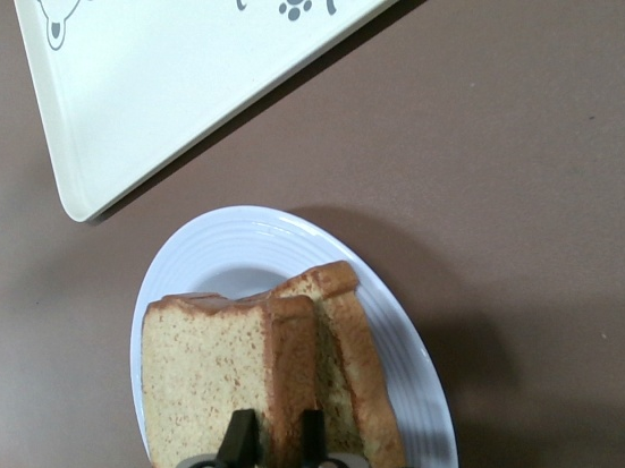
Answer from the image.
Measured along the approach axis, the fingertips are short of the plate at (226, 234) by 69 mm.
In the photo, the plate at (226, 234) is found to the left of the gripper.
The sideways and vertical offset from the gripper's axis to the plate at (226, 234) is 30 mm left and 73 mm up.
